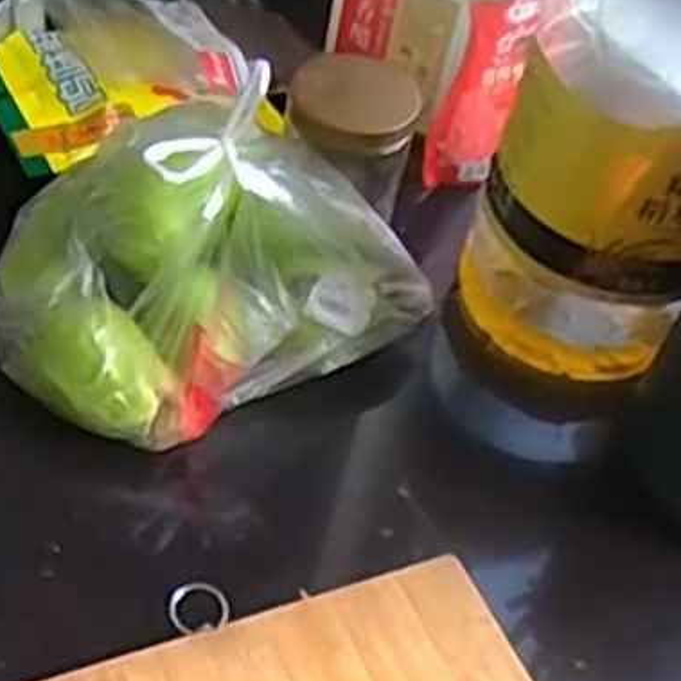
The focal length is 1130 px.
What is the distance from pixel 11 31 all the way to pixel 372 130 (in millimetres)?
267

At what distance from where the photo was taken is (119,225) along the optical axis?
0.600 metres

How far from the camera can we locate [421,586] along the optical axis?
0.578 metres

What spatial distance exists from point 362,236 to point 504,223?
0.278 feet

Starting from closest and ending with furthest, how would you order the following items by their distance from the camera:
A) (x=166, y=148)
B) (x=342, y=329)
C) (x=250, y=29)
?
(x=166, y=148) → (x=342, y=329) → (x=250, y=29)

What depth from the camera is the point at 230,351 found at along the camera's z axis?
60.7 centimetres

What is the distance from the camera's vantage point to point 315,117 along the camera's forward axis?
718mm

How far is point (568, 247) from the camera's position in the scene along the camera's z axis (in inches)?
25.70

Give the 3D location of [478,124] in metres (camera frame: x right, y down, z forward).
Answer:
(0.093, -0.148, 0.794)

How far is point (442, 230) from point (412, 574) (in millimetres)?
351

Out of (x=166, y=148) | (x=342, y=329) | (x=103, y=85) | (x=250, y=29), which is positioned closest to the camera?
(x=166, y=148)

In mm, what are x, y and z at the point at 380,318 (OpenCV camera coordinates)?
(22, -13, 666)

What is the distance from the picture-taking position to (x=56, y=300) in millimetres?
605

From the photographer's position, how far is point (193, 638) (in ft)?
1.769

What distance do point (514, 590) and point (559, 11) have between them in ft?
1.445

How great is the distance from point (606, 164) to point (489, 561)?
0.385 m

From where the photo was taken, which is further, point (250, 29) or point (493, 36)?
point (250, 29)

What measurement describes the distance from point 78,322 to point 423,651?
239 millimetres

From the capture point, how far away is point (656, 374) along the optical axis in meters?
0.668

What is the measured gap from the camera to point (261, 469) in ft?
2.324

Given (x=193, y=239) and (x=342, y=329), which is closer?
(x=193, y=239)

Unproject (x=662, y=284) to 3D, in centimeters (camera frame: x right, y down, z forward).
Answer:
(17.4, -3.1, 64.8)
